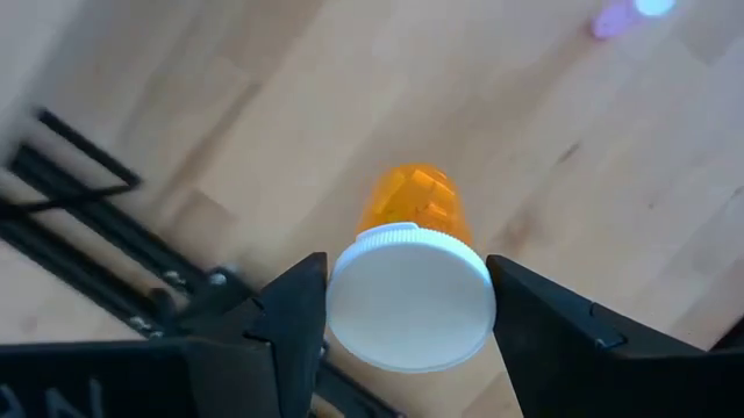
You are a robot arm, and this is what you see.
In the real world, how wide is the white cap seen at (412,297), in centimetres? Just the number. 4.2
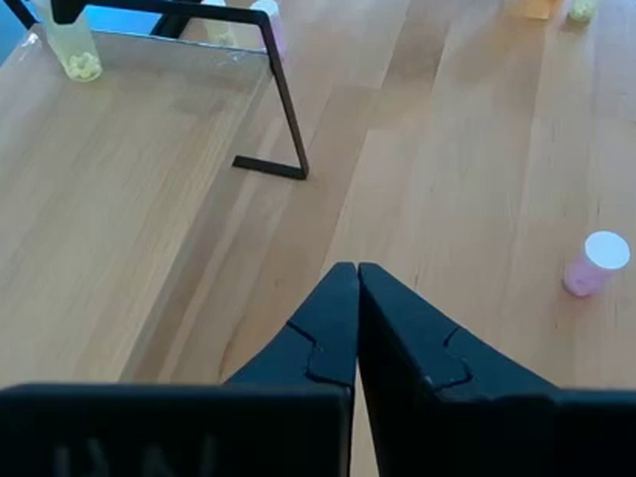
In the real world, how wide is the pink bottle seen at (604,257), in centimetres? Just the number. 2.4
